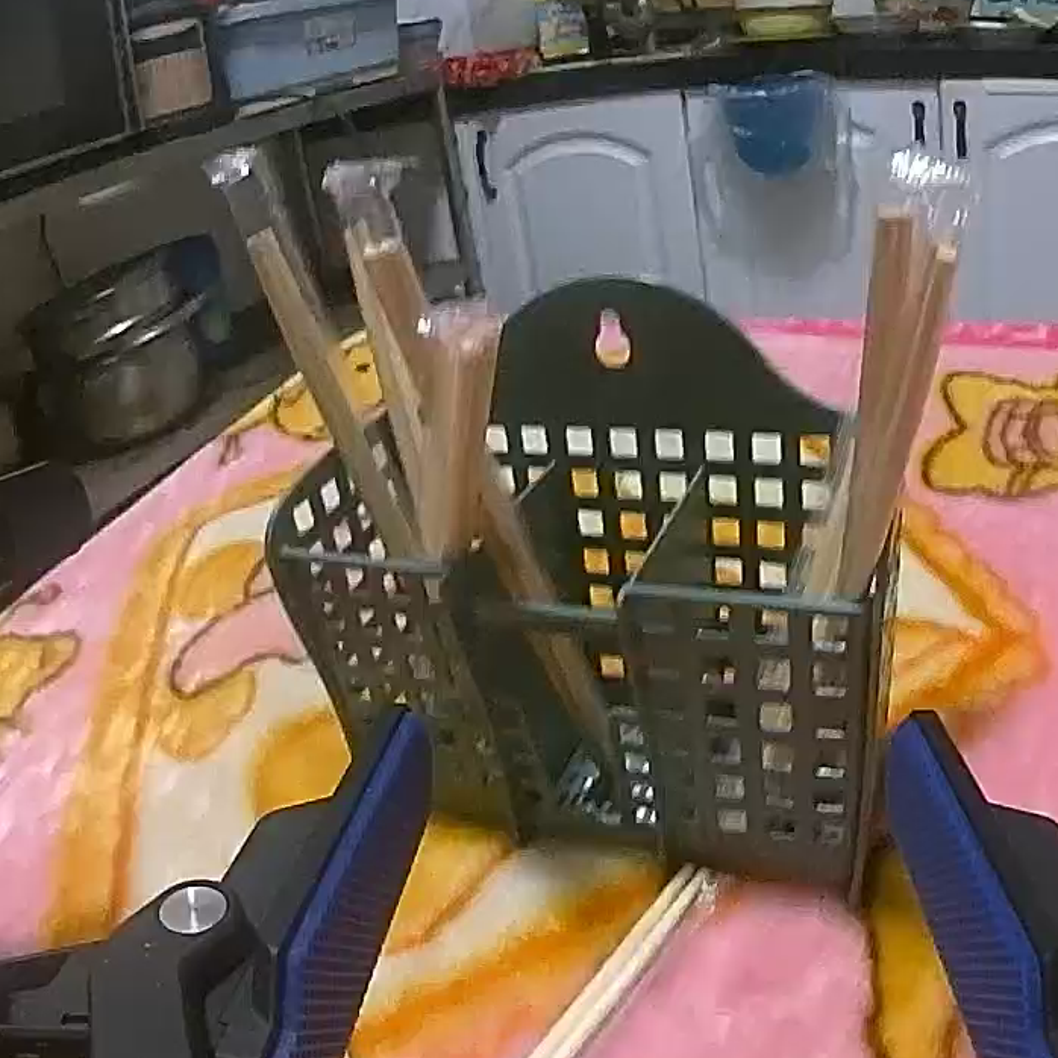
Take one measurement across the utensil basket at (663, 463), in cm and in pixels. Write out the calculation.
Physical span ≈ 17.4 cm
Edges: (542, 836), (639, 282)
Apparent span = √((639 - 542)² + (836 - 282)²) = 562 px
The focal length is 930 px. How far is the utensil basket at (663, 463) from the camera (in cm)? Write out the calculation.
Depth = focal length · physical span / apparent span = 930 · 17.4 / 562 = 28.8 cm
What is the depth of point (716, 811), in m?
0.25
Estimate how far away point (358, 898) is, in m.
0.09
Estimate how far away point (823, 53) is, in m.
1.29
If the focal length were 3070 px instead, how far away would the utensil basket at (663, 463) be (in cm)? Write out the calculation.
Depth = focal length · physical span / apparent span = 3070 · 17.4 / 562 = 95.0 cm
